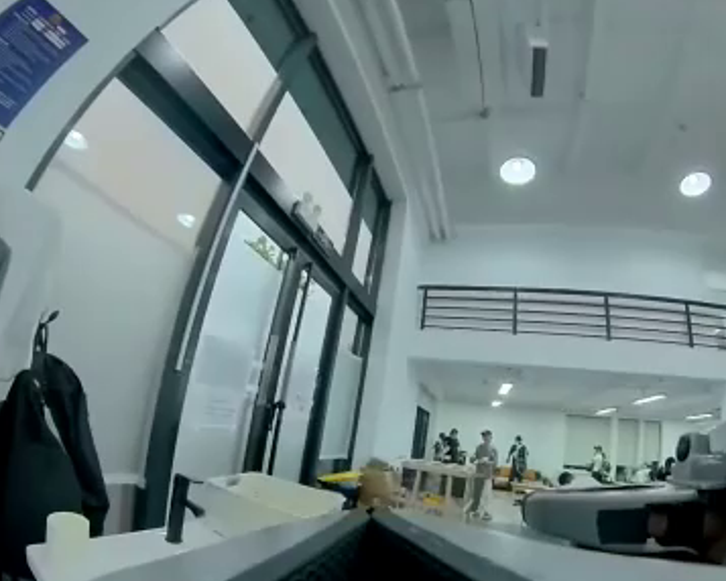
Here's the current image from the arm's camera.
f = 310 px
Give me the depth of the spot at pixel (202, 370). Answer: 1589 millimeters
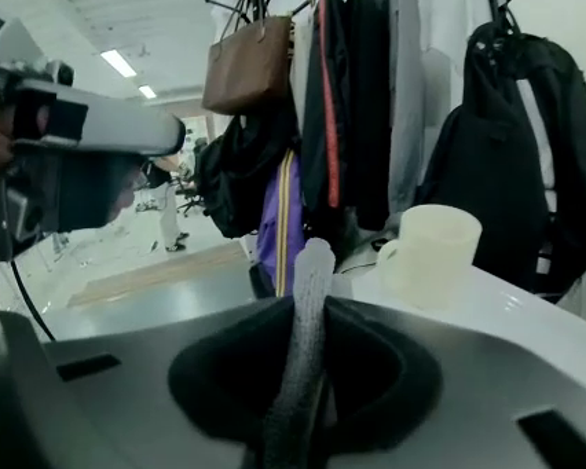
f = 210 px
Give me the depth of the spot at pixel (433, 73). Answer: 438 millimeters
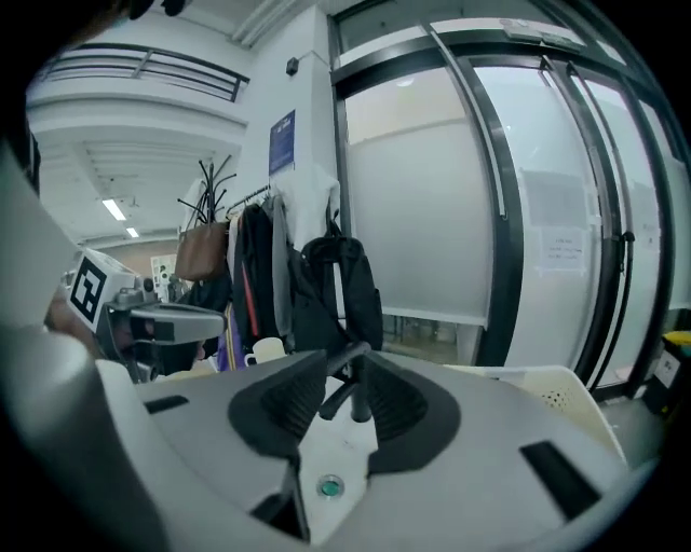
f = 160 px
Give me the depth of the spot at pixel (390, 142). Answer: 903 millimeters
